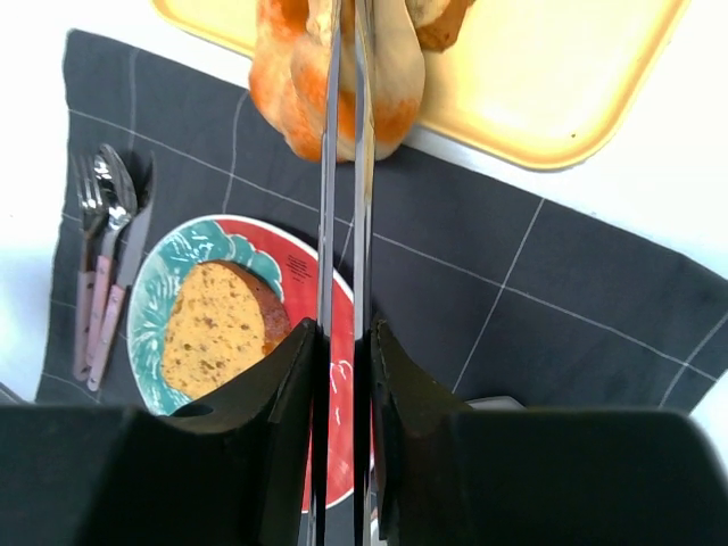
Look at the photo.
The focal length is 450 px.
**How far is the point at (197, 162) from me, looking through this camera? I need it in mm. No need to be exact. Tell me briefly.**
Looks like 312 millimetres.

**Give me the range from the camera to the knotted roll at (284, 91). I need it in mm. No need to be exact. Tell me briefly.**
Roughly 221 millimetres from the viewpoint.

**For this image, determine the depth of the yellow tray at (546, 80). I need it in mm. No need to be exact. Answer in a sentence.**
I'd estimate 216 millimetres.

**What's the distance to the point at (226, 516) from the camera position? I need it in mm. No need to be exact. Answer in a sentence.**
I'd say 61 millimetres.

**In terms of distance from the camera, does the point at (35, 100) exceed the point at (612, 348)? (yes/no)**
Yes.

